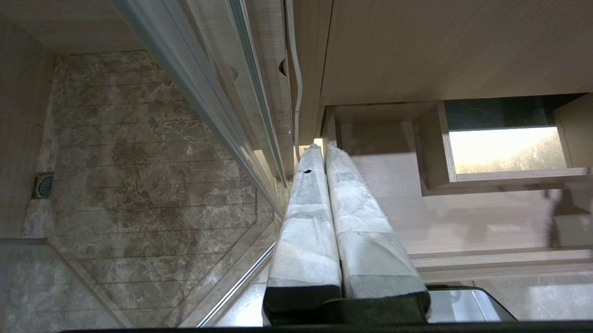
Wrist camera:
> Along the viewing direction, how far away is the drawer located at [393, 204]? Use a full sentence.
Relative to the camera, the drawer located at [393, 204] sits at a depth of 76.2 cm.
> If you measured from the camera, would the spot at [539, 79] or the walled rectangular cut-out located at [504, 152] be closer? Use a full sentence.
Checking the spot at [539, 79] against the walled rectangular cut-out located at [504, 152], the one with less depth is the spot at [539, 79].
> Which of these is closer to the viewer: the round drain located at [45, 185] or the spot at [429, 29]? Use a full sentence.
When the round drain located at [45, 185] and the spot at [429, 29] are compared by distance to the camera, the closer is the spot at [429, 29].
> What's the range from the camera to the brown marbled floor located at [139, 185]? Use a full sentence.
The z-distance from the camera to the brown marbled floor located at [139, 185] is 98.2 cm.
> Could you work out the distance between the drawer located at [393, 204] and the brown marbled floor located at [139, 185]? Use a full sentence.
Between the drawer located at [393, 204] and the brown marbled floor located at [139, 185], the distance is 79.0 cm.
> Quick one: depth of the spot at [59, 77]? Use a full sentence.
The camera depth at the spot at [59, 77] is 108.5 cm.
